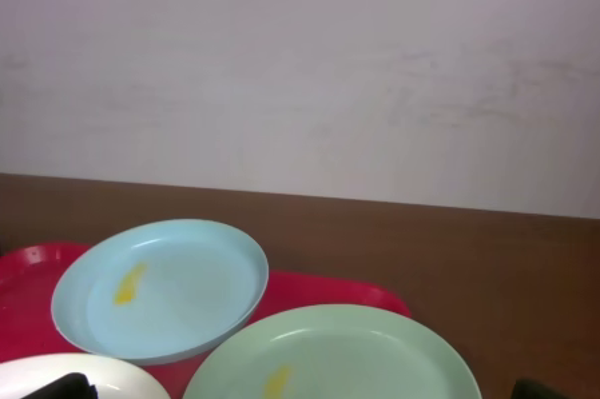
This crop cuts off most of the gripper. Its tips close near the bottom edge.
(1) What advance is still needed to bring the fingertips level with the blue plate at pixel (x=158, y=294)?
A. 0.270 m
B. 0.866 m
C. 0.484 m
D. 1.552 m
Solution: A
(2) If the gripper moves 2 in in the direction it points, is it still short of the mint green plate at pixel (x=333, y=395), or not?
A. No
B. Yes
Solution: B
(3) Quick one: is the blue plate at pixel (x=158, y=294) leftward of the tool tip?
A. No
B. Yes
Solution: B
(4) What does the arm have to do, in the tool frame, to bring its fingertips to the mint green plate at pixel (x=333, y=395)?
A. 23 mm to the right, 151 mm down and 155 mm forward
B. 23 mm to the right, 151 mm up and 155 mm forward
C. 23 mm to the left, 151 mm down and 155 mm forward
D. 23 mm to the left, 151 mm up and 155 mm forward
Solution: A
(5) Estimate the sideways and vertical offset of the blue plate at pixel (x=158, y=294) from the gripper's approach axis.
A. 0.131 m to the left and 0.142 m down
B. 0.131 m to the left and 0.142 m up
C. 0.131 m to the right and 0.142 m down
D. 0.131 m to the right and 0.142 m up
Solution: A
